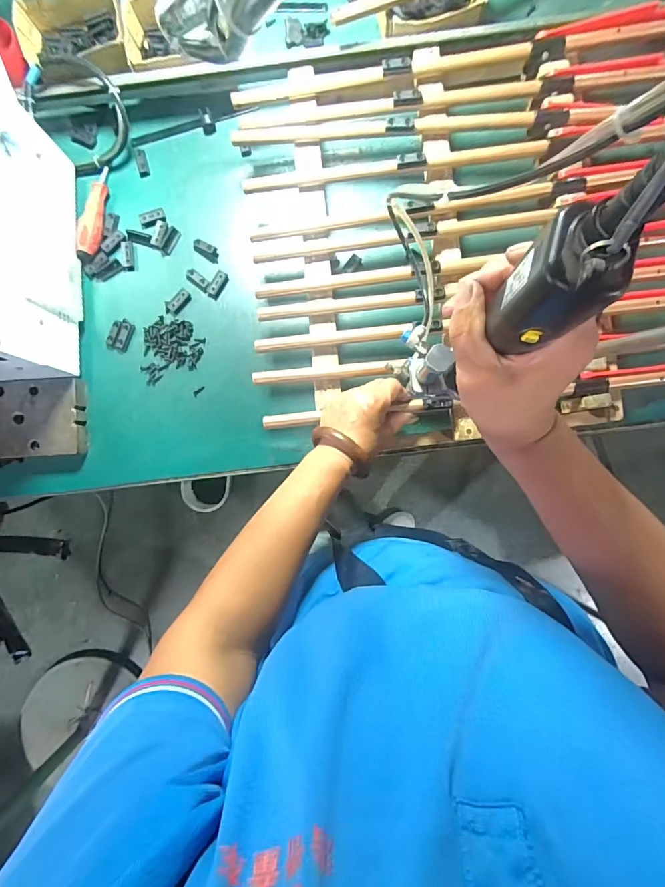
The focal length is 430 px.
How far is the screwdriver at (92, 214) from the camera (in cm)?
58.4
